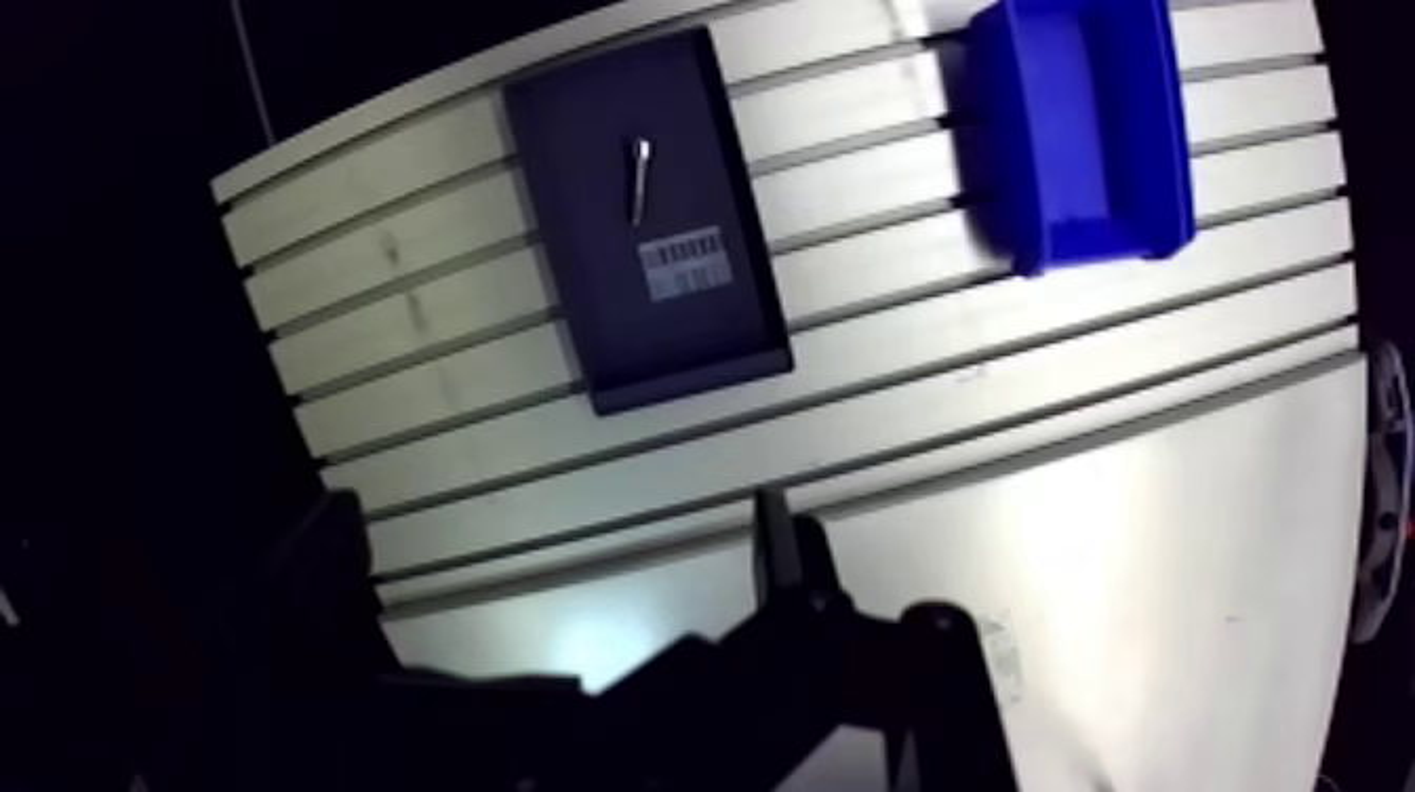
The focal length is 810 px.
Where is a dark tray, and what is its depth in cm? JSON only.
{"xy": [666, 287], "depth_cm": 48.7}
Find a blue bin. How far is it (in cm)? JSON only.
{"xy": [1072, 72], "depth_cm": 43.3}
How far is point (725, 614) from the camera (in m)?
0.556
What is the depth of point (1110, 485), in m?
0.509
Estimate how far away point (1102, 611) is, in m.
0.540
